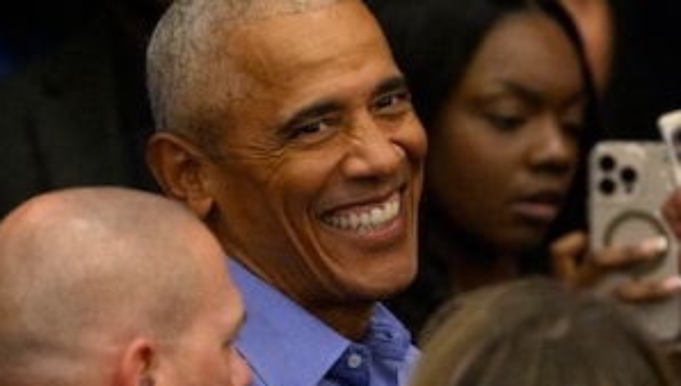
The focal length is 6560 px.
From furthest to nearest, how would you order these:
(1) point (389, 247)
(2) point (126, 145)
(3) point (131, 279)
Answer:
(2) point (126, 145) > (1) point (389, 247) > (3) point (131, 279)

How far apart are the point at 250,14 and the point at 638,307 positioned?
0.78 metres

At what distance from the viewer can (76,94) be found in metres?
11.6

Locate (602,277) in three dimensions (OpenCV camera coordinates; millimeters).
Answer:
(387, 125, 9723)

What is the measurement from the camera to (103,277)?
25.7 ft

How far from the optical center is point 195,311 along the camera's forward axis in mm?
7861

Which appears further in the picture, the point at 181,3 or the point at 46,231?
the point at 181,3

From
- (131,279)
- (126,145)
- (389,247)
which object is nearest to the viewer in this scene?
(131,279)

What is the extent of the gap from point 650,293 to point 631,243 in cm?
25

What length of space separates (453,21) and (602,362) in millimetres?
3991

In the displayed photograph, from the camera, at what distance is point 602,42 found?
12.4m

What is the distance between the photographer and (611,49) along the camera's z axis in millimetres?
12580

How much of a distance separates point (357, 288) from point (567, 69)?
5.19ft

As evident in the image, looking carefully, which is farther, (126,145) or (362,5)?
(126,145)

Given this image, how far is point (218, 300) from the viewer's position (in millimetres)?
7920

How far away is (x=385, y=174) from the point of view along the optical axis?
30.4 ft

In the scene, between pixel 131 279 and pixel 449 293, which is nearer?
pixel 131 279

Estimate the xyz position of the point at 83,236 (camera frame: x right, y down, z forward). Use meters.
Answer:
(-0.31, 0.05, 7.91)

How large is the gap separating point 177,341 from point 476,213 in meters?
2.81

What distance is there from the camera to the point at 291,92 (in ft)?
30.1

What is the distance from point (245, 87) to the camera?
9.20m

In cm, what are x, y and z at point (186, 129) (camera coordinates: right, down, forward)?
(-22, -9, 930)

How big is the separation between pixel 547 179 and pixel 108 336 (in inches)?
117
